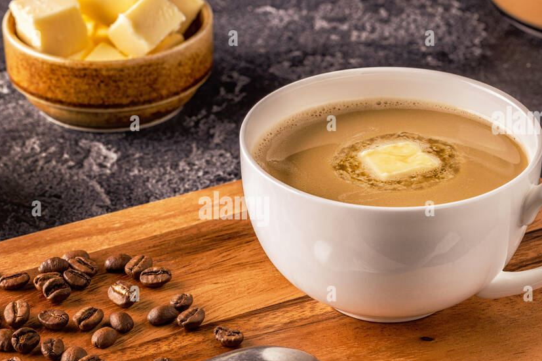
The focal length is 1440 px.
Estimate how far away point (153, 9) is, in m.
0.617
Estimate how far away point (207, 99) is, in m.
0.669
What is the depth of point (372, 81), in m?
0.516
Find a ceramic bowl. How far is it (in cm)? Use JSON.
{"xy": [112, 81], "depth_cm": 61.5}
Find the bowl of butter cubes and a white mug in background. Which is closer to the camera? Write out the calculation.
Bowl of butter cubes: pixel (109, 43), depth ≈ 63.3 cm
White mug in background: pixel (406, 237), depth ≈ 45.2 cm
Comparison: 45.2 < 63.3
Closer: white mug in background
